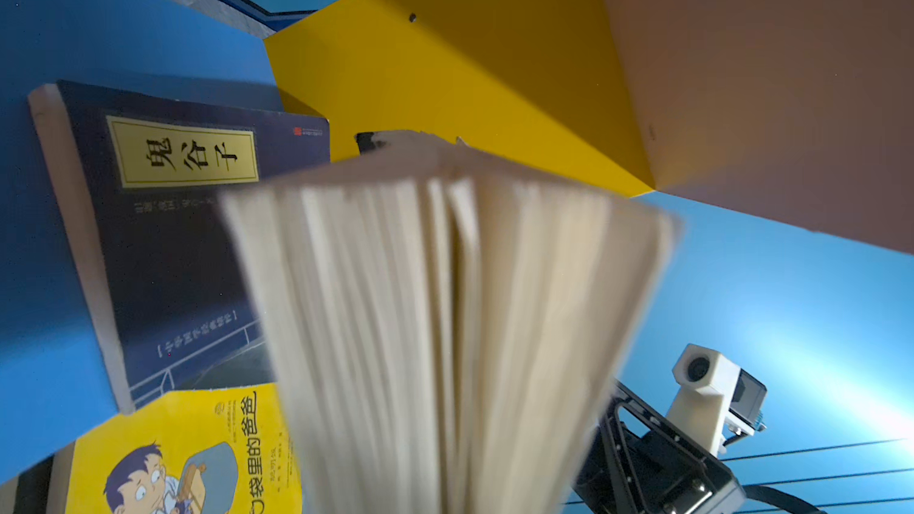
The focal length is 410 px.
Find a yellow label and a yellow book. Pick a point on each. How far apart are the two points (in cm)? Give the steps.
Yellow label: at (164, 154), depth: about 19.7 cm
Yellow book: at (181, 485), depth: about 30.1 cm
Offset in the image plane: about 22.1 cm
Depth offset = 30.1 - 19.7 = 10.4 cm
Straight-line distance = sqrt(offset in the image plane^2 + depth offset^2) = sqrt(22.1^2 + 10.4^2) = 24.4 cm
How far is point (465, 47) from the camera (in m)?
0.295
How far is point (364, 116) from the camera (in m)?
0.323
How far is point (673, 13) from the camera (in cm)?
16.9
